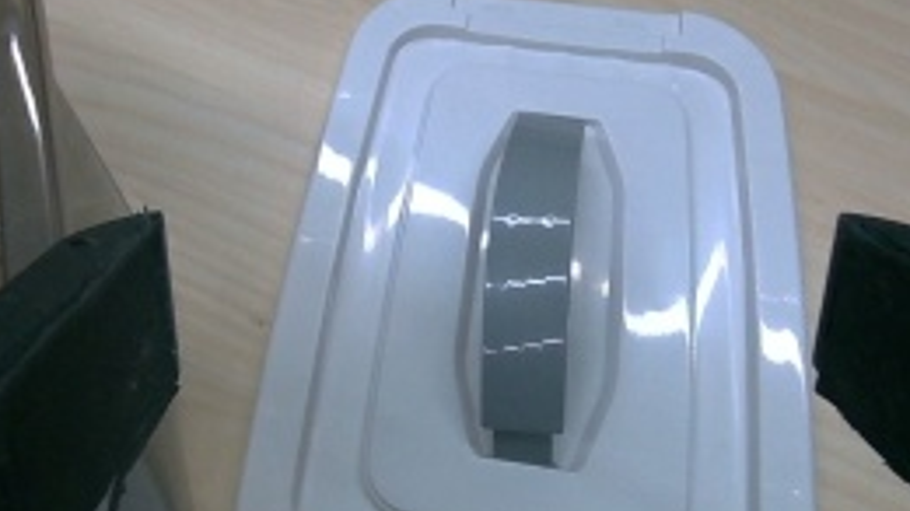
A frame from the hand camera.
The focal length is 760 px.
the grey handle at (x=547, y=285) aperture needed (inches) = 0.9
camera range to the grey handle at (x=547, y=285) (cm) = 21.7
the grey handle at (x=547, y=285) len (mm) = 116
